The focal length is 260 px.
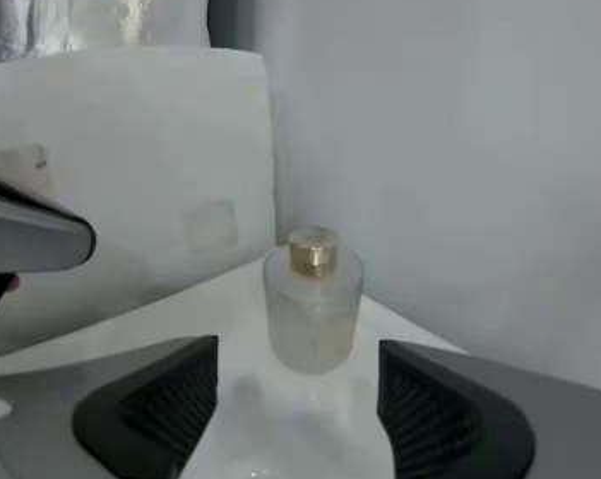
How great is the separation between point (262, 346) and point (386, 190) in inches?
6.42

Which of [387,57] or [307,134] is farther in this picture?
[307,134]

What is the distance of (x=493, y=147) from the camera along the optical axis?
0.467 ft

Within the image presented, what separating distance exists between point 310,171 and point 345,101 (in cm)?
8.3

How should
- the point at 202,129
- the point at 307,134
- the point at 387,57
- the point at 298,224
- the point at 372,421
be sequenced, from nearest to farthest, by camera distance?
the point at 372,421
the point at 387,57
the point at 202,129
the point at 307,134
the point at 298,224

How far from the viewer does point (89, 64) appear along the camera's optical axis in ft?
0.46

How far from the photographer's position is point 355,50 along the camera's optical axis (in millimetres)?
186

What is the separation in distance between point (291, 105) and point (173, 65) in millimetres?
127

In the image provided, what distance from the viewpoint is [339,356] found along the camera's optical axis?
6.71 inches

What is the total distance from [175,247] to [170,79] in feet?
0.51

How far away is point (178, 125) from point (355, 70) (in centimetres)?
16.3

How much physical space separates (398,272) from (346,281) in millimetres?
105

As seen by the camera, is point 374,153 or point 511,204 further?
point 374,153

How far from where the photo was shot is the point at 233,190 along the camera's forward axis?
10.09 inches

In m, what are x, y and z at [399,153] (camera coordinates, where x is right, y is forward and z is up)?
(0.081, 0.194, 0.069)

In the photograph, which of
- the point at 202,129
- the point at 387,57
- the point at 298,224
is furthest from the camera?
the point at 298,224

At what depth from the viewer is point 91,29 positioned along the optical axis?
0.15 m

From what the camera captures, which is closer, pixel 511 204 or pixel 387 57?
pixel 511 204

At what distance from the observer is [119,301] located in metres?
0.22

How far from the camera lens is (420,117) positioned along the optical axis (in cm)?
17.2

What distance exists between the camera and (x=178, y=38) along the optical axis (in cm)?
21.1

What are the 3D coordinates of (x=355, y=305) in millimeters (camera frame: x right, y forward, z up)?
(33, 155, -41)

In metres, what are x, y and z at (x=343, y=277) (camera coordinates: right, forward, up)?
(0.025, 0.148, -0.023)
